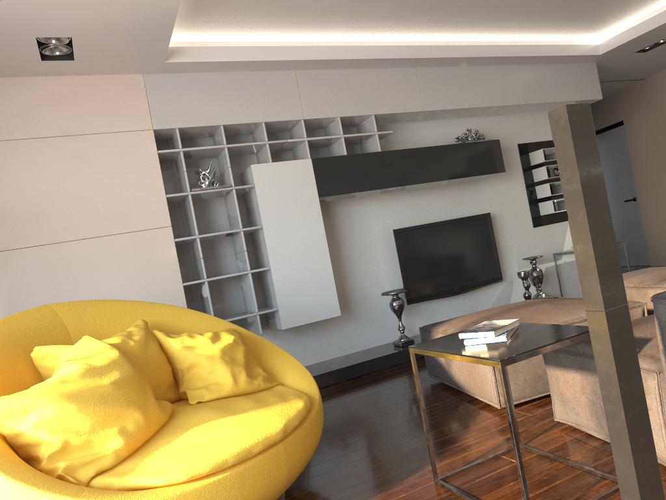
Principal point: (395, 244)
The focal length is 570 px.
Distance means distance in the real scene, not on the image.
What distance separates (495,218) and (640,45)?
7.56ft

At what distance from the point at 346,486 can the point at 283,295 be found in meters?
2.14

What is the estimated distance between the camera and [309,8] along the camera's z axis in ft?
13.0

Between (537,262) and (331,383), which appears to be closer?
(331,383)

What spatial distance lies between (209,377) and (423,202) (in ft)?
10.7

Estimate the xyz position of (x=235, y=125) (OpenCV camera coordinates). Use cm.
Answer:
(-123, -91, 440)

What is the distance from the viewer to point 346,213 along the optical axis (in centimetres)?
511

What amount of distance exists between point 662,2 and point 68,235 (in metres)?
5.29

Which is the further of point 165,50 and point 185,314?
point 165,50

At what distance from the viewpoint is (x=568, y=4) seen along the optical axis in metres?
4.82

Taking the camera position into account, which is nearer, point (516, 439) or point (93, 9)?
point (516, 439)

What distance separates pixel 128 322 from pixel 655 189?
6970mm

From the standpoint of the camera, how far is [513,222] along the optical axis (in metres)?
5.96

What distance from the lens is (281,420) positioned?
2.26 meters

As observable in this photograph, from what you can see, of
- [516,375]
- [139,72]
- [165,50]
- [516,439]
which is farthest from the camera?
[139,72]

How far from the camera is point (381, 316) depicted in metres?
5.18

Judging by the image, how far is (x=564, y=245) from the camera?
6.25 m

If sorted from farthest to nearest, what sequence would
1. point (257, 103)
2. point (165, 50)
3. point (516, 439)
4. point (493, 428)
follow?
point (257, 103) → point (165, 50) → point (493, 428) → point (516, 439)

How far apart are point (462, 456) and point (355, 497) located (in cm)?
51

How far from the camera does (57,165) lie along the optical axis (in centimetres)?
378

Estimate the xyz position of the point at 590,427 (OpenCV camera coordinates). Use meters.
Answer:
(0.82, 0.77, 2.42)

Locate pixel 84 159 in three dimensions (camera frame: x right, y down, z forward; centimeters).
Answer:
(-210, -57, 385)

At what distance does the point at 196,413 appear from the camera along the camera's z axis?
2295 millimetres
